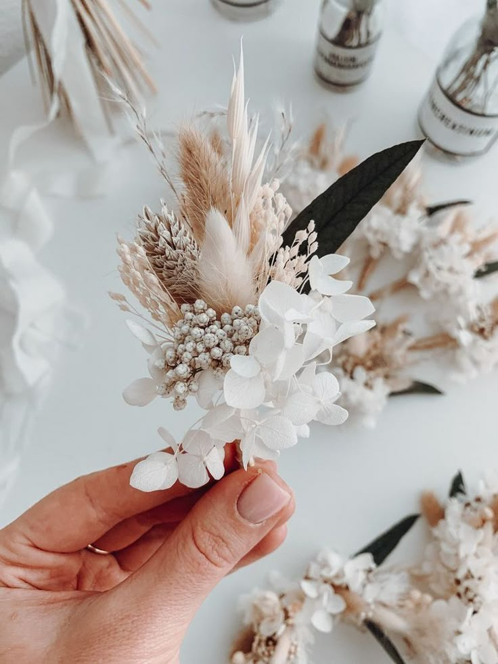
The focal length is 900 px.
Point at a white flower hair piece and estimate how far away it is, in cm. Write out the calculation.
Position in the image: (239, 300)
Opposite edges: (219, 476), (243, 63)
Size in the image = √((243 - 219)² + (476 - 63)²) = 414 px
True size ≈ 12.3 cm
Distance from the camera = focal length · true size / size in the image = 900 · 12.3 / 414 = 26.7 cm
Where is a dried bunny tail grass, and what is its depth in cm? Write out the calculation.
Position in the image: (201, 179)
Opposite edges: (195, 129), (201, 240)
Size in the image = √((201 - 195)² + (240 - 129)²) = 111 px
True size ≈ 3.4 cm
Distance from the camera = focal length · true size / size in the image = 900 · 3.4 / 111 = 27.6 cm
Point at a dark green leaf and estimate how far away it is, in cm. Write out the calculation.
Position in the image: (352, 197)
Opposite edges: (283, 245), (421, 141)
Size in the image = √((421 - 283)² + (245 - 141)²) = 173 px
True size ≈ 5.5 cm
Distance from the camera = focal length · true size / size in the image = 900 · 5.5 / 173 = 28.6 cm
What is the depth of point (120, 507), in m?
0.351
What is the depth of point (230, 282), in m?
0.269
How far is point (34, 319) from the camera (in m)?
0.426
